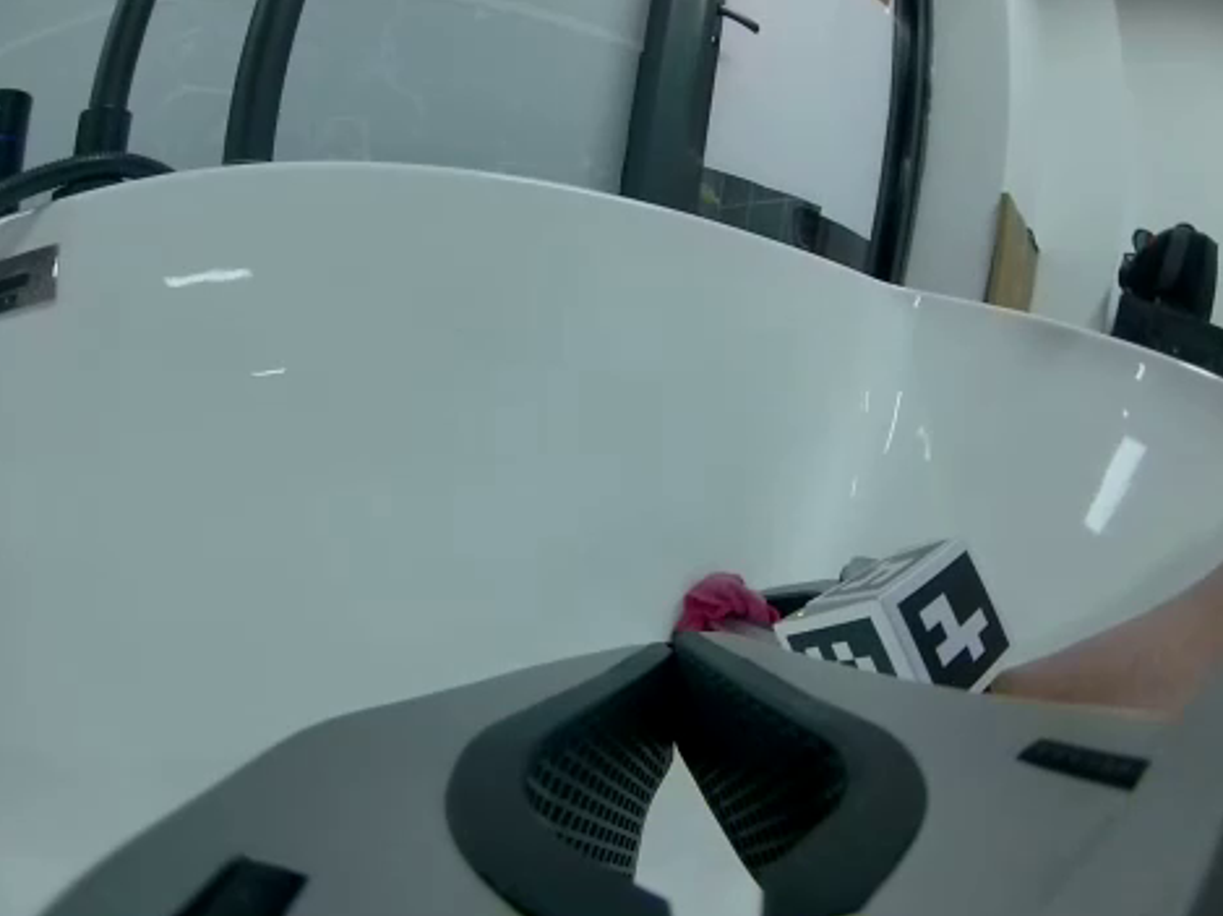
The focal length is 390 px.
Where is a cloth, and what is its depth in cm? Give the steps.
Pixel: (728, 604)
Edge pixels: (681, 603), (767, 600)
Apparent size = sqrt((767 - 681)^2 + (603 - 600)^2) = 86 px
True size: about 6.4 cm
Distance from the camera = focal length * true size / apparent size = 390 * 6.4 / 86 = 29.0 cm
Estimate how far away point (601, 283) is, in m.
0.206
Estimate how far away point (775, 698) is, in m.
0.071
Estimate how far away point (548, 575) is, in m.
0.226
